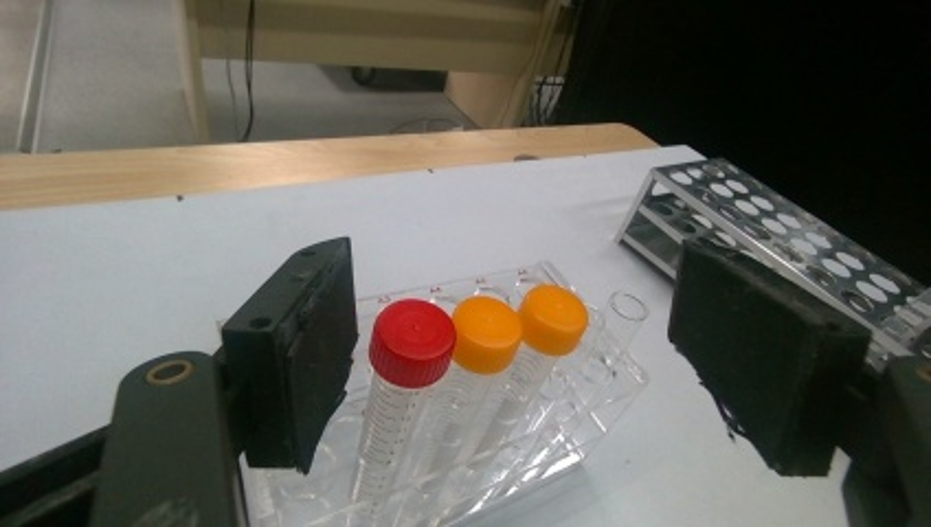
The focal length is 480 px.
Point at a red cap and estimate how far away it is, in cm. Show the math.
Location: (411, 345)
Opposite edges: (402, 384), (422, 301)
Apparent span = √((422 - 402)² + (384 - 301)²) = 85 px
Actual span ≈ 2.2 cm
Depth = focal length × actual span / apparent span = 480 × 2.2 / 85 = 12.4 cm
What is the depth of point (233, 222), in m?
0.32
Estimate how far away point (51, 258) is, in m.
0.26
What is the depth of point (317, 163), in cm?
43.4
